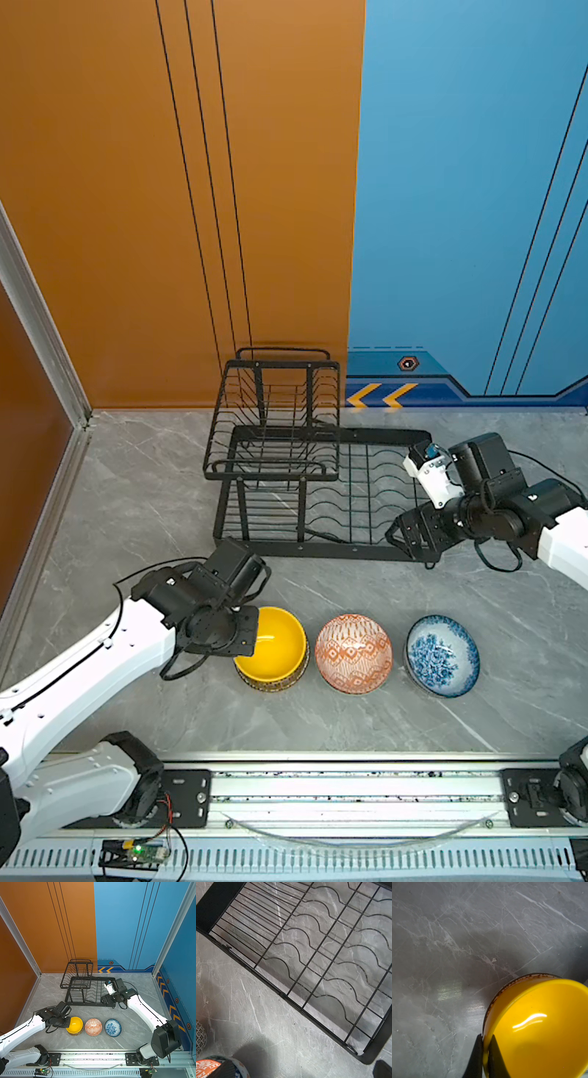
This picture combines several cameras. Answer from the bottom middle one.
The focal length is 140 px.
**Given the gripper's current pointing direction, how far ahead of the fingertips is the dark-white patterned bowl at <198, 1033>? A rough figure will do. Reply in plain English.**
Estimated 132 millimeters.

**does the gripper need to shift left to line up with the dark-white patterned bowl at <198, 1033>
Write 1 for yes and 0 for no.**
1

